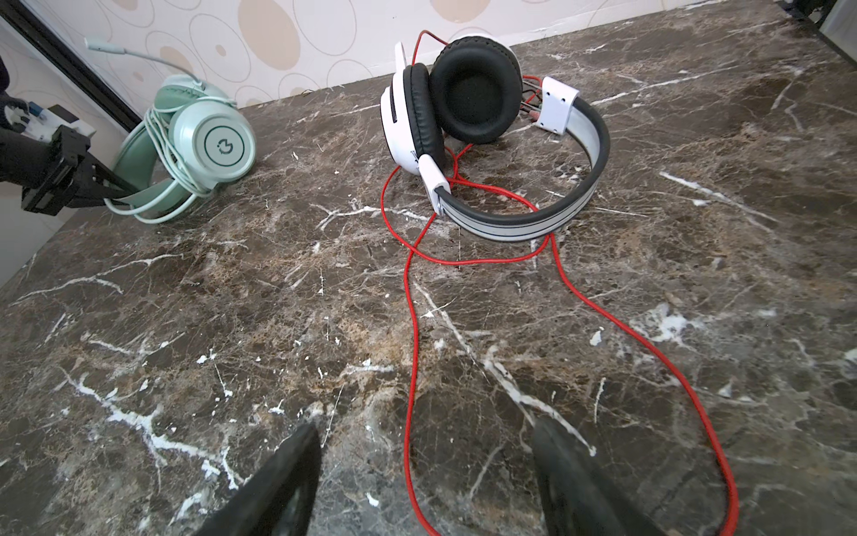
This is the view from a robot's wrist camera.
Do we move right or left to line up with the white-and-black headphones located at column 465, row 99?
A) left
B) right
B
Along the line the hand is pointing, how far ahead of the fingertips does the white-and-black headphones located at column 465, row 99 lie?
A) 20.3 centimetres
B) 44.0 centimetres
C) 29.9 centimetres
C
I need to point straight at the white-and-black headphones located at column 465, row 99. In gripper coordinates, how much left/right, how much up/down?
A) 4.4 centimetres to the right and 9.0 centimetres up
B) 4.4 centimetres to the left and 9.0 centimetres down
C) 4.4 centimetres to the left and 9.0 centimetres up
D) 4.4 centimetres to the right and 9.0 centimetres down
A
